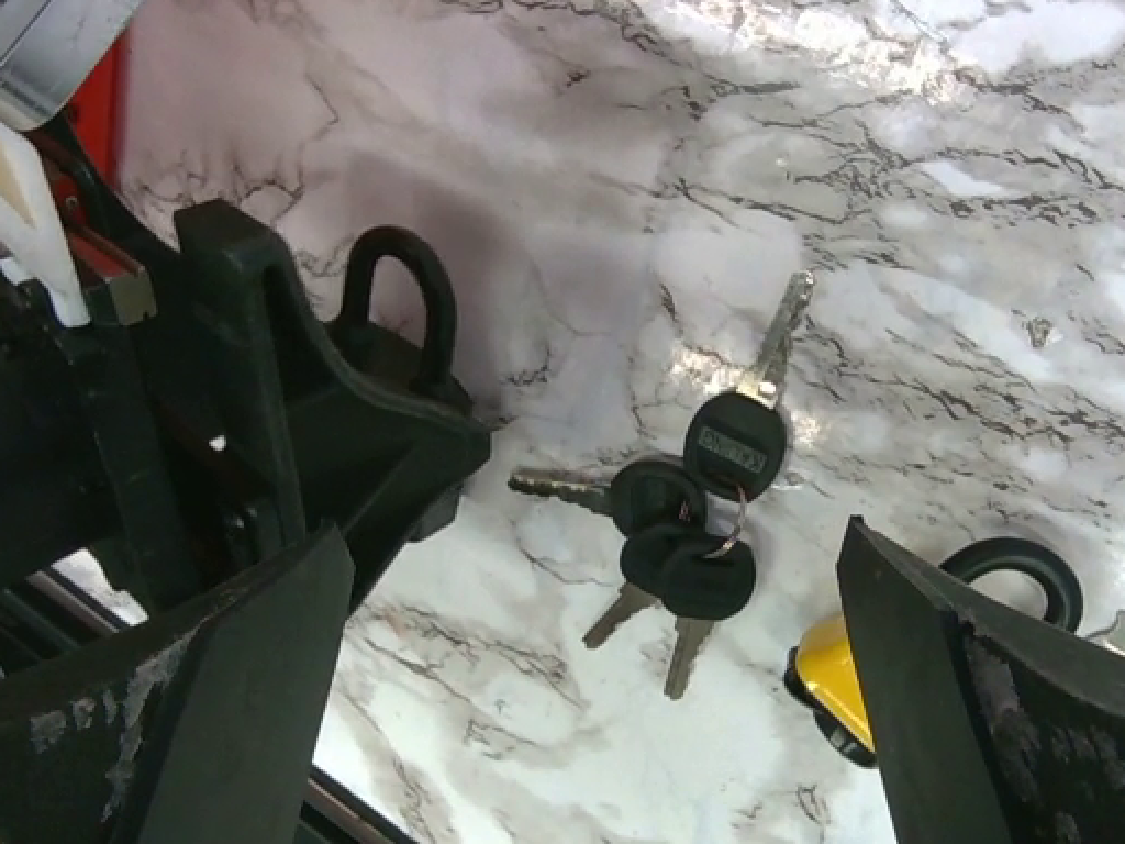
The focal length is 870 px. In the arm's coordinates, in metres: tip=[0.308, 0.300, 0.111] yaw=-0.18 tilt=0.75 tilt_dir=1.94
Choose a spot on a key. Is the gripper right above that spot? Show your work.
Key: at (737, 436)
Spot straight below the gripper: (753, 437)
Gap right in the picture ≈ -0.004 m
Gap up in the picture ≈ -0.001 m
Picture right, in the arm's axes = (cos(yaw), sin(yaw)) = (cos(-0.18), sin(-0.18)) = (0.984, -0.179)
Picture up, in the arm's axes = (-sin(yaw), cos(yaw)) = (0.179, 0.984)
Move = gap right × picture right + gap up × picture up = -0.004 × (0.984, -0.179) + (-0.001) × (0.179, 0.984) = (-0.004, 0.000) m
New position = tip + move = (0.308, 0.300) + (-0.004, 0.000) = (0.304, 0.300) m
Length of the move = √((-0.004)² + 0.000²) = 0.004 m
Lined up (within 0.02 m)? 0.004 < 0.02, so yes
